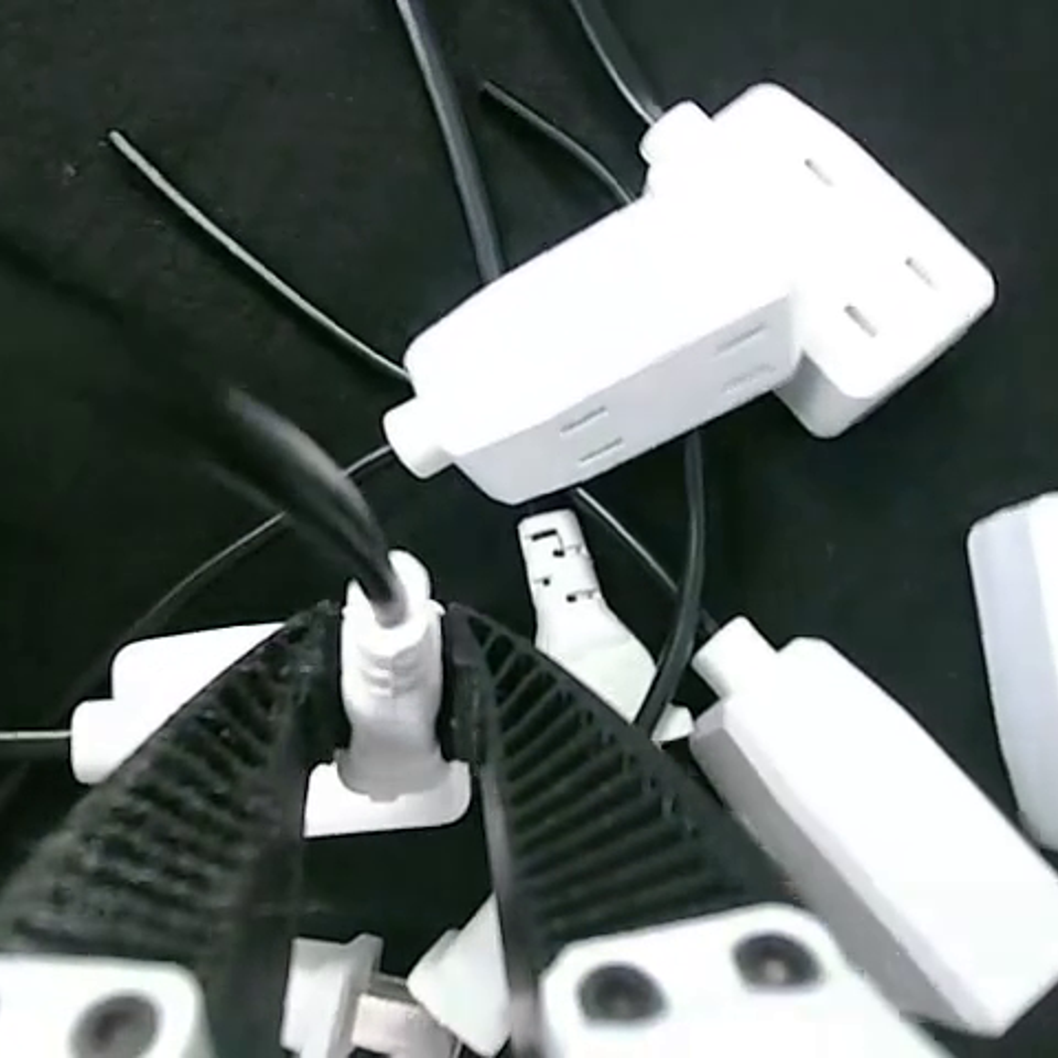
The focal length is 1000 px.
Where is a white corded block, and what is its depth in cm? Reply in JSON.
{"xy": [889, 843], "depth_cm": 12.6}
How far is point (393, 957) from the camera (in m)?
0.15
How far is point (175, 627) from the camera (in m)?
0.16
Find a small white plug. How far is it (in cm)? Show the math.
Position in the image: (391, 666)
Edge pixels: (343, 677), (442, 673)
Size in the image = √((442 - 343)² + (677 - 673)²) = 99 px
Actual size ≈ 1.2 cm
Distance = focal length × actual size / size in the image = 1000 × 1.2 / 99 = 12.1 cm
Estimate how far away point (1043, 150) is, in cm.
16.7
